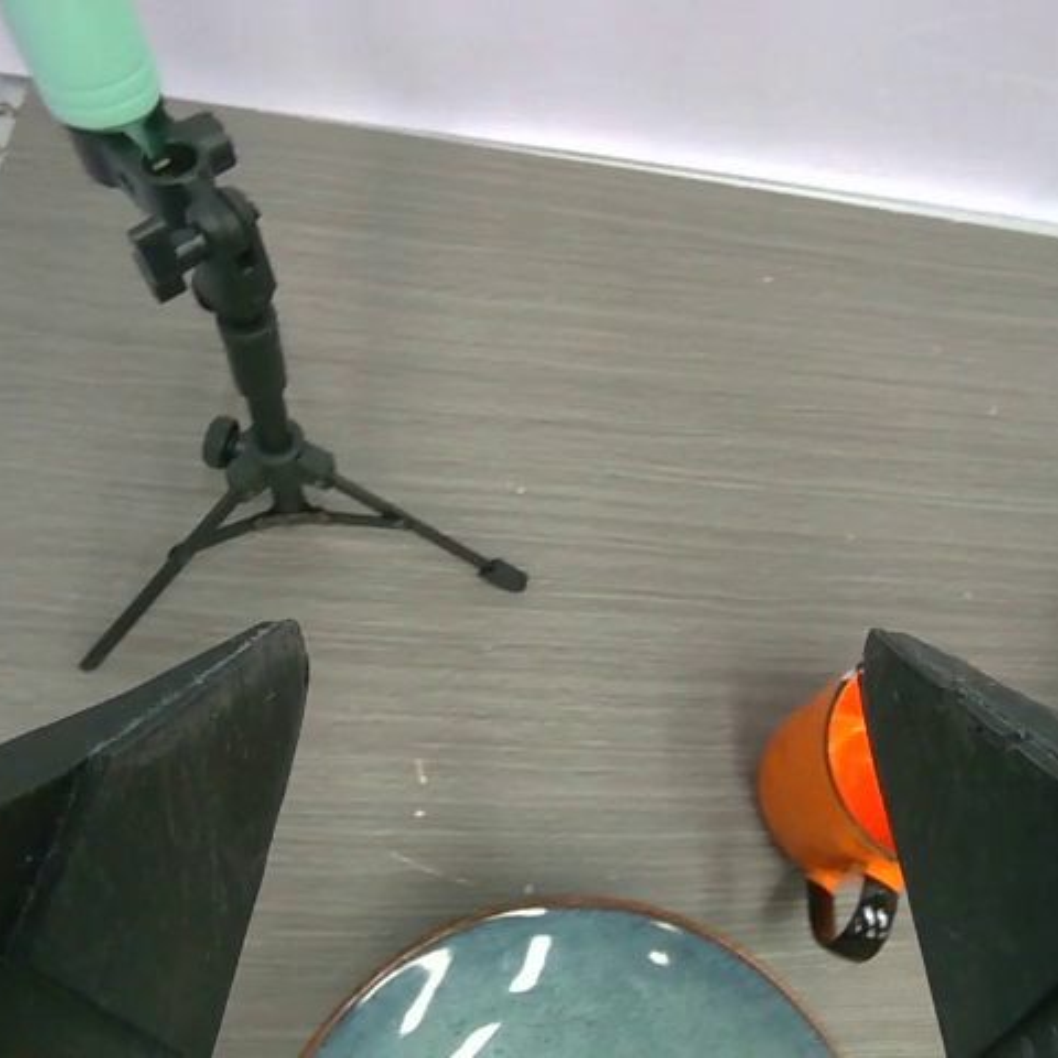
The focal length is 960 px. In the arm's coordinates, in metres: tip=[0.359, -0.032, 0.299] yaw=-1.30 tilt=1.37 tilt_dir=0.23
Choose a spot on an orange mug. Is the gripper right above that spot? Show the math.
Orange mug: pixel (821, 794)
Spot straight below the gripper: (455, 892)
Offset right in the image ≈ 0.134 m
Offset up in the image ≈ 0.029 m
Image right, in the arm's axes = (cos(yaw), sin(yaw)) = (cos(-1.30), sin(-1.30)) = (0.267, -0.964)
Image up, in the arm's axes = (-sin(yaw), cos(yaw)) = (0.964, 0.267)
Move = offset right * image right + offset up * image up = 0.134 * (0.267, -0.964) + 0.029 * (0.964, 0.267) = (0.064, -0.121) m
New position = tip + move = (0.359, -0.032) + (0.064, -0.121) = (0.423, -0.153) m
Distance to move = sqrt(0.064^2 + (-0.121)^2) = 0.137 m
Lined up (within 0.02 m)? 0.137 >= 0.02, so no
